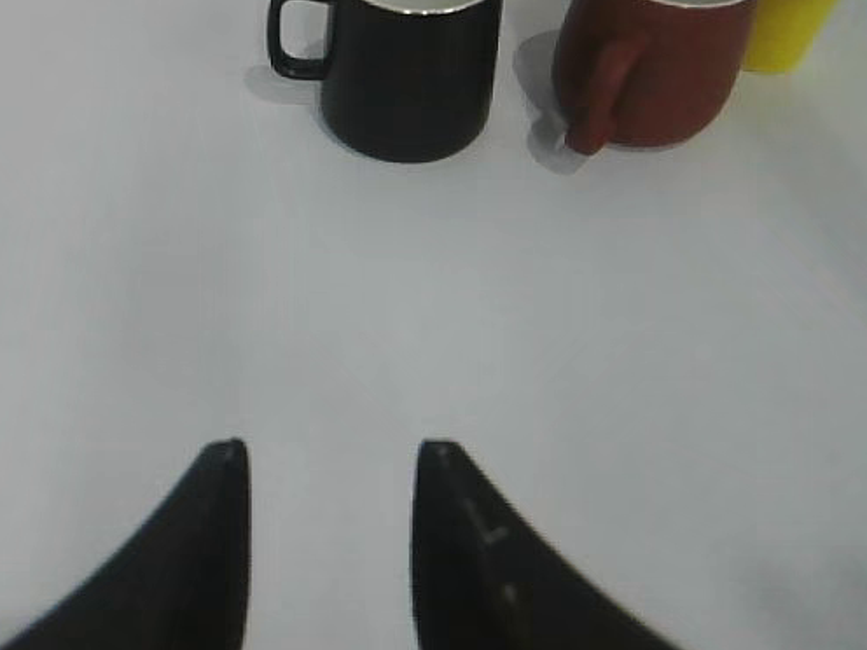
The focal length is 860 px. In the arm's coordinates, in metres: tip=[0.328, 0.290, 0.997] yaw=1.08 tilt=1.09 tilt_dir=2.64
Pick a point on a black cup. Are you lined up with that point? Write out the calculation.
Black cup: at (406, 41)
Spot straight below the gripper: below the image
Gap right in the image: about 0.040 m
Gap up in the image: about 0.281 m
Image right, in the arm's axes = (cos(yaw), sin(yaw)) = (cos(1.08), sin(1.08)) = (0.471, 0.882)
Image up, in the arm's axes = (-sin(yaw), cos(yaw)) = (-0.882, 0.471)
Move = gap right * image right + gap up * image up = 0.040 * (0.471, 0.882) + 0.281 * (-0.882, 0.471) = (-0.229, 0.168) m
Goal = tip + move = (0.328, 0.290) + (-0.229, 0.168) = (0.099, 0.458) m
Length of the move = sqrt((-0.229)^2 + 0.168^2) = 0.284 m
Lined up (within 0.02 m)? 0.284 >= 0.02, so no
